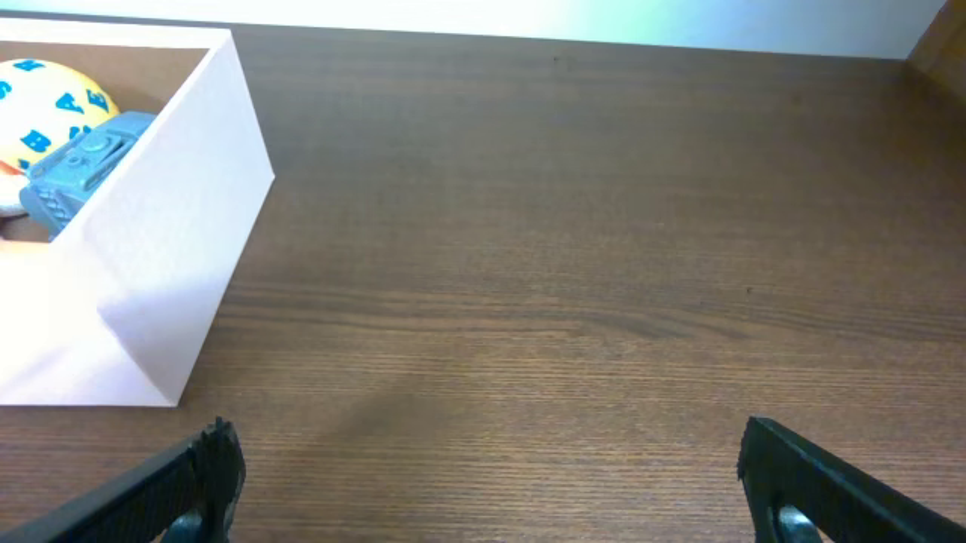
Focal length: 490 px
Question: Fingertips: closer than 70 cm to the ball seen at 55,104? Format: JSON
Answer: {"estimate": true}

